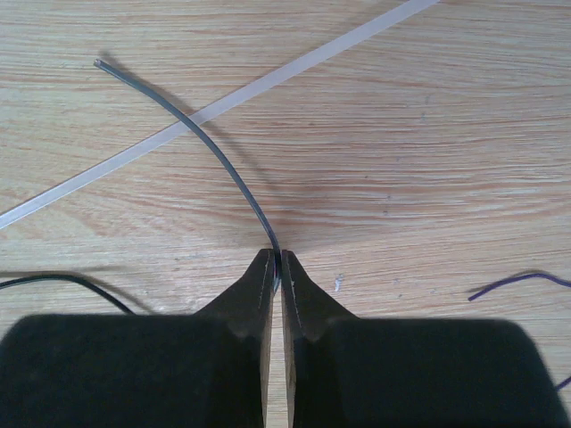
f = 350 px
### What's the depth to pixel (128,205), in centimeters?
The camera is 14.4 cm from pixel (128,205).

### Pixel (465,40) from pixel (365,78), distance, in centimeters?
Close to 4.0 cm.

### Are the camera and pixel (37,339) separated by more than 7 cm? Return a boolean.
False

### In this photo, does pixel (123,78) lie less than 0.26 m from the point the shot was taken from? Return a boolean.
True

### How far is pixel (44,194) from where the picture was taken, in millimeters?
It's about 140 mm away.

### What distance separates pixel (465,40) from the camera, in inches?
5.1 in from the camera.

